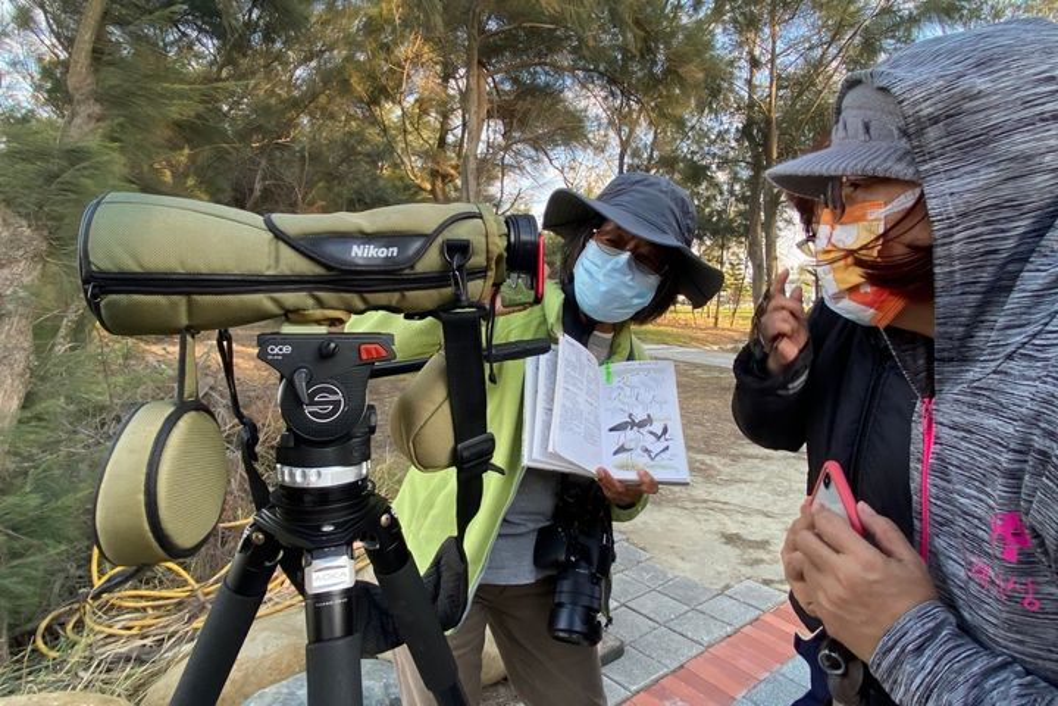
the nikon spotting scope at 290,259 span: 41 centimetres
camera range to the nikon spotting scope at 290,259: 66 centimetres
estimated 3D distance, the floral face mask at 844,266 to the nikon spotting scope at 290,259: 59 centimetres
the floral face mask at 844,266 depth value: 83 centimetres
